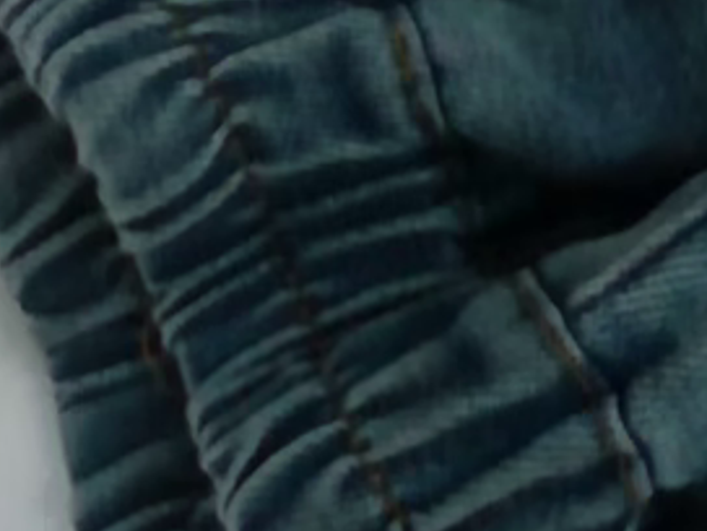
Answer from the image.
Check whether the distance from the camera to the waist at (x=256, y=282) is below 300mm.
Yes
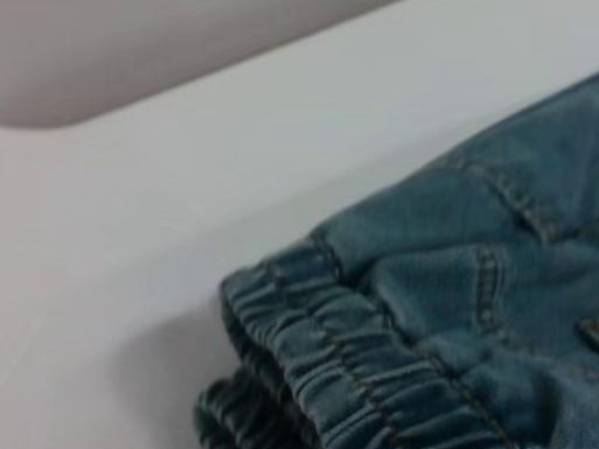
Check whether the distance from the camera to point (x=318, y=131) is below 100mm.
No
